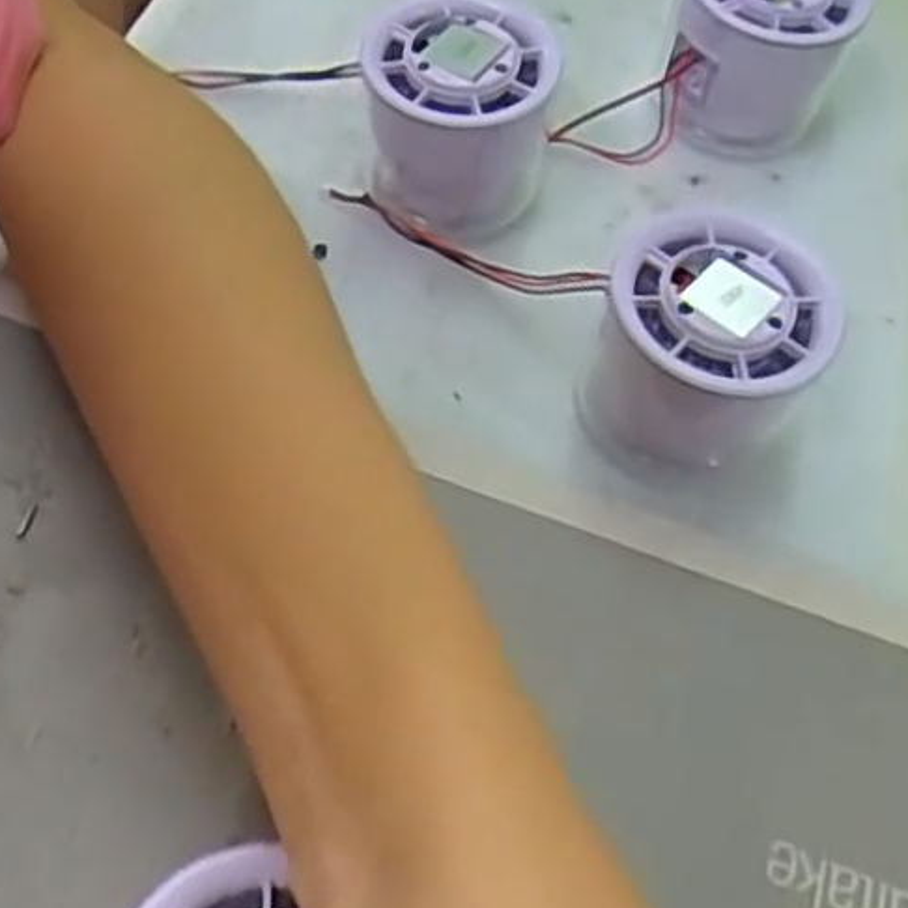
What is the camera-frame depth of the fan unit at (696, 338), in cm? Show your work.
Opposite edges: (598, 338), (841, 338)
Actual size across the view ≈ 6.6 cm
Apparent size = 841 - 598 = 243 px
Focal length ≈ 1170 px
Depth = focal length * actual size / apparent size = 1170 * 6.6 / 243 = 31.8 cm
